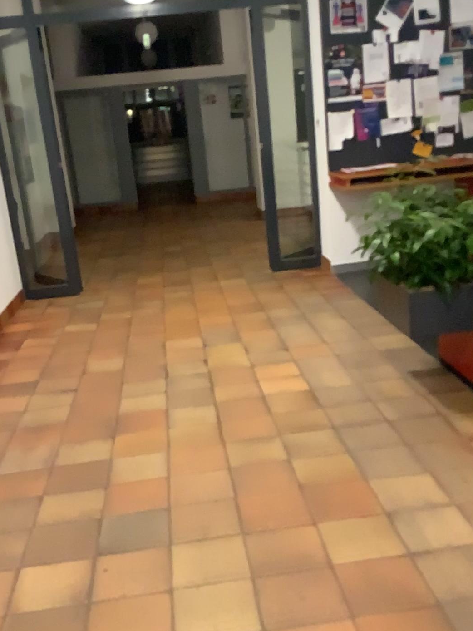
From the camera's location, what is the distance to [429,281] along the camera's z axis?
3.28 m

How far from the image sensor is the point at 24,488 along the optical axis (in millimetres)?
2933

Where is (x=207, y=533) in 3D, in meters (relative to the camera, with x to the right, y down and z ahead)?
(-0.10, 0.76, 2.49)

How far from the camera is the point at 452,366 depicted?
3.63 m

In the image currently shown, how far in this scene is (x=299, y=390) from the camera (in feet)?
12.1

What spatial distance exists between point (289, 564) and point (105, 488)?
36.2 inches

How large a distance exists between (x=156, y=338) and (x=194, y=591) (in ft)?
8.83

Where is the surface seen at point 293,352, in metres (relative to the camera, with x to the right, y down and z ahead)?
(0.34, 0.22, 4.28)

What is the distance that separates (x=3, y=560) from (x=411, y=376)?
2.23 metres

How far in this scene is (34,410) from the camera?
3771 mm

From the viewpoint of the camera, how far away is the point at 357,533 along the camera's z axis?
94.2 inches

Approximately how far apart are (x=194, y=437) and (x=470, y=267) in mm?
1481

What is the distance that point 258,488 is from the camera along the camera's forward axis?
2.75 metres

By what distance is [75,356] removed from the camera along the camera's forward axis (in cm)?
460

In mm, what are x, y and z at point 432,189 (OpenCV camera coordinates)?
(1010, -650, 3669)

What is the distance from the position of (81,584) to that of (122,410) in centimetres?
142

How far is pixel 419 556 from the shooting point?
7.33 feet
